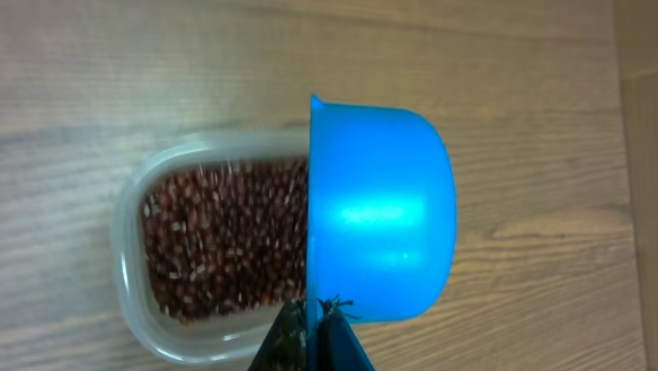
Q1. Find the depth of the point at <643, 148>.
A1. 46.4 centimeters or so.

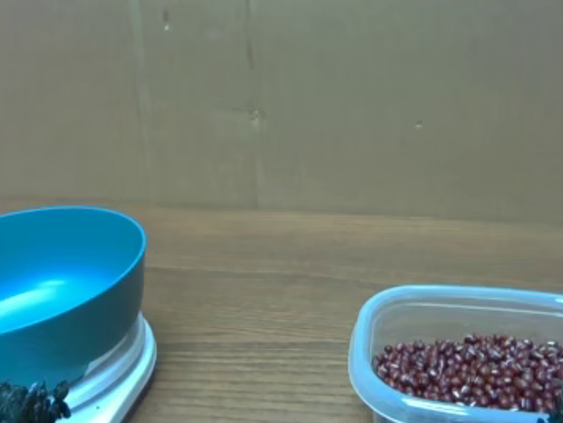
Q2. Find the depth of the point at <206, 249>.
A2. 55.8 centimeters or so.

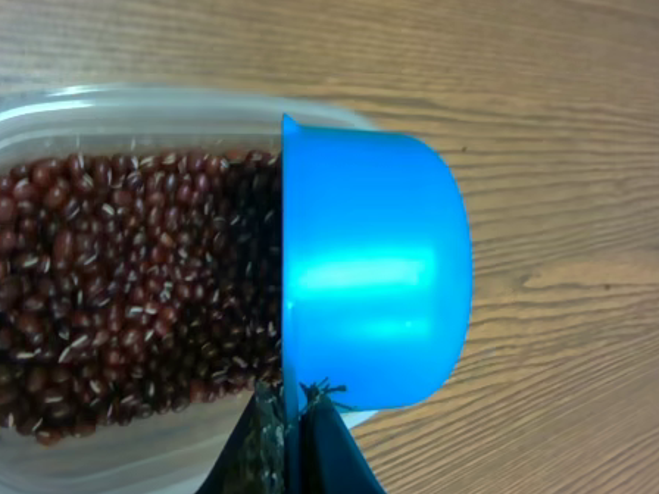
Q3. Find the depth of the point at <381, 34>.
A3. 26.9 centimeters or so.

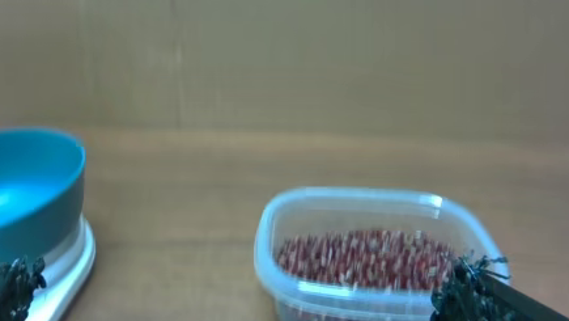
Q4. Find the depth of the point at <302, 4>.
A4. 55.5 centimeters or so.

